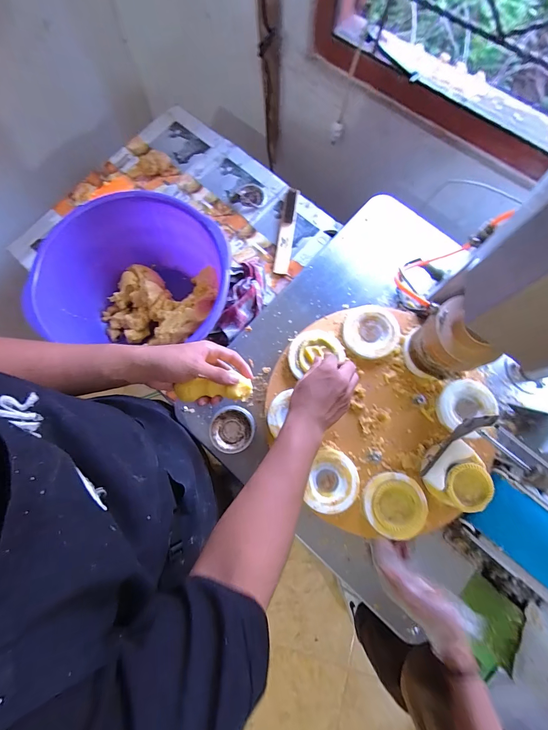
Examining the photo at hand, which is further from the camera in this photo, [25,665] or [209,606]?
[209,606]

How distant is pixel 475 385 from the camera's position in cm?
55.4

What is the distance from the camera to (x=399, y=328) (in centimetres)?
59.8

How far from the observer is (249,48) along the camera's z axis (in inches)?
44.13

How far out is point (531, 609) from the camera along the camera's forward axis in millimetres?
572

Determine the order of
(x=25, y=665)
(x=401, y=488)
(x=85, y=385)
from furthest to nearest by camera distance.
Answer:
(x=401, y=488), (x=85, y=385), (x=25, y=665)

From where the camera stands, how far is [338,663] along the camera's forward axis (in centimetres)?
115.6

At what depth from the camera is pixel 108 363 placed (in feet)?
1.337

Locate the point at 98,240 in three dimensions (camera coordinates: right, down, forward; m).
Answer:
(-0.363, -0.256, 0.646)

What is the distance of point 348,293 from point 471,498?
0.425 m

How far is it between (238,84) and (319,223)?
100.7 centimetres

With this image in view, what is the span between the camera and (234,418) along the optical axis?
55.9 centimetres

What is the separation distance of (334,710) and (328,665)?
127 millimetres

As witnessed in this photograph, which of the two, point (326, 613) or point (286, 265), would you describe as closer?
point (286, 265)

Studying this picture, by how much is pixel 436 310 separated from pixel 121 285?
60.7 centimetres

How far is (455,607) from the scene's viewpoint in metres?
0.450

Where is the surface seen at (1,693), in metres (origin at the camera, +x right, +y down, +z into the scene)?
(-0.112, 0.135, 0.126)

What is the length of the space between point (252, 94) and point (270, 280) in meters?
1.153

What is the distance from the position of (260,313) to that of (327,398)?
275 millimetres

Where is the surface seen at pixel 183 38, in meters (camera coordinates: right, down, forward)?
(-0.308, -1.099, 1.070)

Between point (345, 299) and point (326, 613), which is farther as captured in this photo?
point (326, 613)

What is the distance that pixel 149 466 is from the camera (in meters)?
0.338

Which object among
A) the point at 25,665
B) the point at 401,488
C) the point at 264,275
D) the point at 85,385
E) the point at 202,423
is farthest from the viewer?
the point at 264,275
